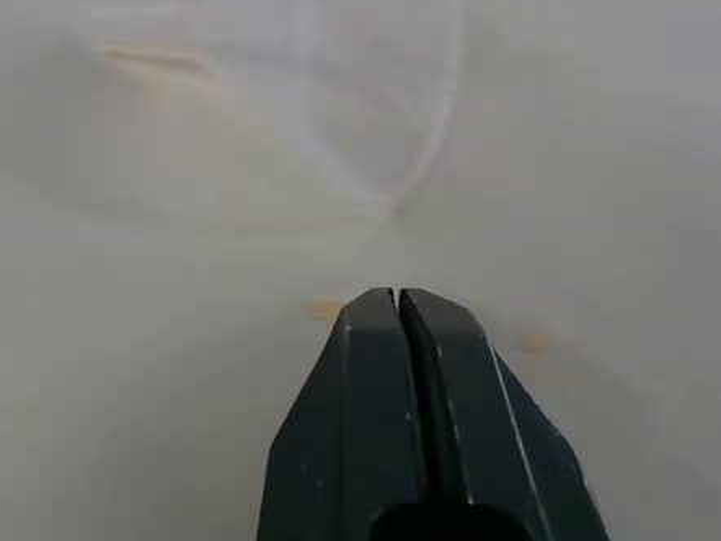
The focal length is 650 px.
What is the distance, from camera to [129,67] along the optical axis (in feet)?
0.480

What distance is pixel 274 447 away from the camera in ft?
0.211

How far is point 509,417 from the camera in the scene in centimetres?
6.6

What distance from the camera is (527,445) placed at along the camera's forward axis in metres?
0.064

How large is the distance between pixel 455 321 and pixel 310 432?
0.082 feet

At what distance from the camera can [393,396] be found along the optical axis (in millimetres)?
65

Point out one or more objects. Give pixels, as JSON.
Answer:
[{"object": "funnel", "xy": [320, 88]}]

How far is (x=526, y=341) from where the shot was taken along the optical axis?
0.111m

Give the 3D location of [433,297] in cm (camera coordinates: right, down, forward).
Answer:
(1.0, 0.4, 9.0)

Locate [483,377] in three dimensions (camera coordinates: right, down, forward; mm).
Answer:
(13, 12, 70)

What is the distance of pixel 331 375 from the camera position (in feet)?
0.228

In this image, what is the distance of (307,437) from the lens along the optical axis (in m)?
0.064
